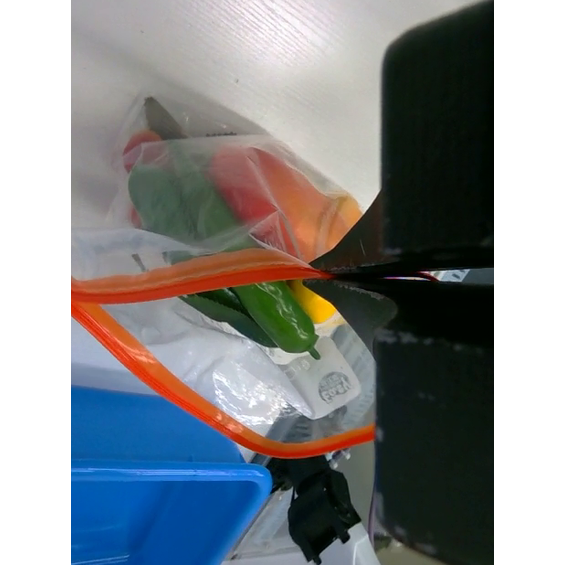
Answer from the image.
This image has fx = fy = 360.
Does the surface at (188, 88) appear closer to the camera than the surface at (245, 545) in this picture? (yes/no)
yes
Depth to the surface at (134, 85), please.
26.9 cm
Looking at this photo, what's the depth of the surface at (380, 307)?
8.2 cm
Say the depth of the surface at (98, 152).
28.9 cm
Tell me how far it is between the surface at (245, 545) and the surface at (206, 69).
84.6 cm
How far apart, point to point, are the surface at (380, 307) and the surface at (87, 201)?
31.1 cm
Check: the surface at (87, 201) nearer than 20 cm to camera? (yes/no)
no
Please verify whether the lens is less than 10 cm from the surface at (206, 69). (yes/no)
no
